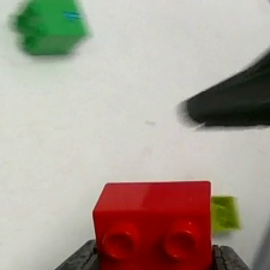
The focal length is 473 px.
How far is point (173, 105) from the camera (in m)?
0.449
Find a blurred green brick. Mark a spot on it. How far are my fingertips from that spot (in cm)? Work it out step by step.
Where the fingertips would meet: at (160, 254), depth: about 14.9 cm
Blurred green brick: at (51, 24), depth: about 33.6 cm
Ahead = object depth - fingertip depth = 33.6 - 14.9 = 18.7 cm
Right of the fingertips: about -8.5 cm
Down from the fingertips: about -14.3 cm
Distance = sqrt(ahead^2 + right^2 + down^2) = sqrt(18.7^2 + (-8.5)^2 + (-14.3)^2) = 25.0 cm
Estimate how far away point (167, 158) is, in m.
0.425
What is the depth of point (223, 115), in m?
0.130
